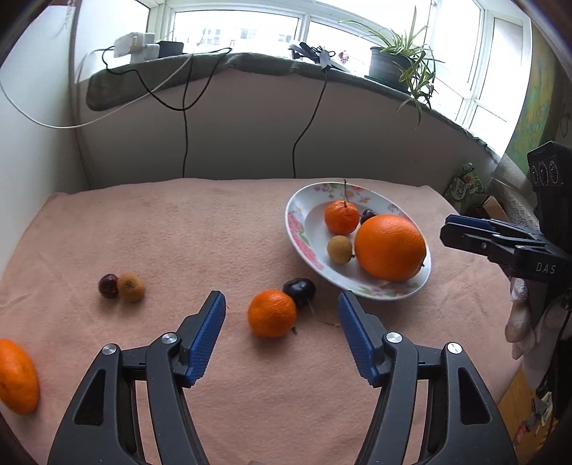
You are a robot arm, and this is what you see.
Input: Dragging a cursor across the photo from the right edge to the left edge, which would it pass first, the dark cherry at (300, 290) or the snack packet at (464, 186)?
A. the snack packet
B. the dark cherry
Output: A. the snack packet
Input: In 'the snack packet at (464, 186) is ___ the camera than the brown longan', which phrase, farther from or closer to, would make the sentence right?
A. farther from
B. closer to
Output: A. farther from
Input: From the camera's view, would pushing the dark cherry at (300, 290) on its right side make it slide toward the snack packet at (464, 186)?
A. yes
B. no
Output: B. no
